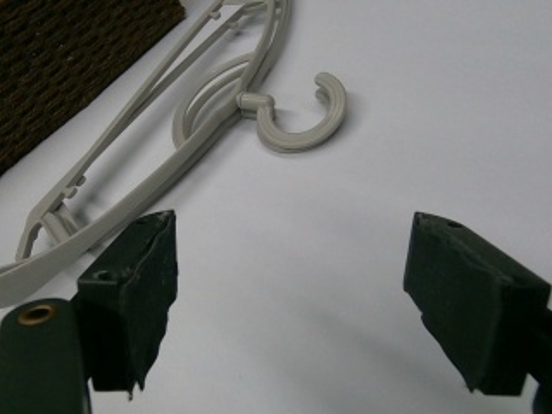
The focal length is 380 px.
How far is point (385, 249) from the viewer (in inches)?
7.70

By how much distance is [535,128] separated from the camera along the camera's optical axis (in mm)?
212

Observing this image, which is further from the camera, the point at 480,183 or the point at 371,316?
the point at 480,183

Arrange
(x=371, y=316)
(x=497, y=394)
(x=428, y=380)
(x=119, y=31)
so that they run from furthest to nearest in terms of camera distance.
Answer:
(x=119, y=31) → (x=371, y=316) → (x=428, y=380) → (x=497, y=394)

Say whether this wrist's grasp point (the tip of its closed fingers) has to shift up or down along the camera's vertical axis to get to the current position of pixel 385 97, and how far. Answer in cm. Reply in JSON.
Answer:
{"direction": "up", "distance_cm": 8.3}

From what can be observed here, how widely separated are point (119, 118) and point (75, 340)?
0.291 m

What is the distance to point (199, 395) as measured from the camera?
0.179 m

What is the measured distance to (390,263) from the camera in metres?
0.190

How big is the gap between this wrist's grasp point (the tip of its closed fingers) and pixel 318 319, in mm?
88

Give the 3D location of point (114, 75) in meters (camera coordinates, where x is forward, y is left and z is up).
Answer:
(0.431, 0.191, 0.156)

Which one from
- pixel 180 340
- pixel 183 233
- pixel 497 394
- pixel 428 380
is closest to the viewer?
pixel 497 394

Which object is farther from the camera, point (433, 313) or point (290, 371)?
point (290, 371)

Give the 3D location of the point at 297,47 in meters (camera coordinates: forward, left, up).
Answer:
(0.344, -0.019, 0.146)

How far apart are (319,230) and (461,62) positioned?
0.158m

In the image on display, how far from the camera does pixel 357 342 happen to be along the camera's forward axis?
0.172 m

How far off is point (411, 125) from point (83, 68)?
1.168 feet

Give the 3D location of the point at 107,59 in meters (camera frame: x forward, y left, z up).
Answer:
(0.421, 0.195, 0.170)

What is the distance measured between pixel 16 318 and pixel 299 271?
153mm

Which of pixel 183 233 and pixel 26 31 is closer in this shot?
pixel 183 233

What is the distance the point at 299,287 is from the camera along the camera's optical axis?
0.198 metres

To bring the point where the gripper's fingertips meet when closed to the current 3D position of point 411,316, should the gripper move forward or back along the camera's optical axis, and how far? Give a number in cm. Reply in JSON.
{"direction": "forward", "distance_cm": 5.9}

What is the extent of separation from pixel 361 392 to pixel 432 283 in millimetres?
91

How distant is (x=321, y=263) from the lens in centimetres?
20.3

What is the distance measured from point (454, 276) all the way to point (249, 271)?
14.4 centimetres

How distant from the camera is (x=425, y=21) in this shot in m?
0.305

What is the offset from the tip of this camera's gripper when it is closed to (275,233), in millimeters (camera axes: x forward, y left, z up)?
(111, 3, -9)

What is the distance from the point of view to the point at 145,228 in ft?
0.295
